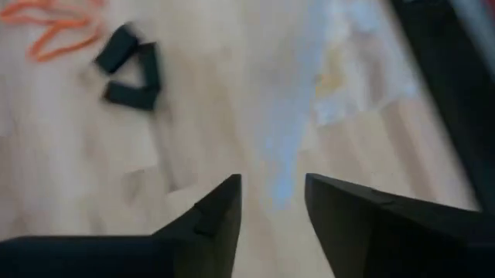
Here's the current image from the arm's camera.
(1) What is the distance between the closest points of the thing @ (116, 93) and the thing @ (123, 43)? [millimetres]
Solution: 10
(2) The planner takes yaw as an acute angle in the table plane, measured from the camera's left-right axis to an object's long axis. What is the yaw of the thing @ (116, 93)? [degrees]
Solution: 13
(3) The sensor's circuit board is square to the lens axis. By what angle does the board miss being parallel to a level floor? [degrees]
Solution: 17
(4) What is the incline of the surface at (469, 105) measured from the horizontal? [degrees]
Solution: 7
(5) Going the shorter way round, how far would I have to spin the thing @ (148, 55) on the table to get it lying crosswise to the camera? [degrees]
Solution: 82
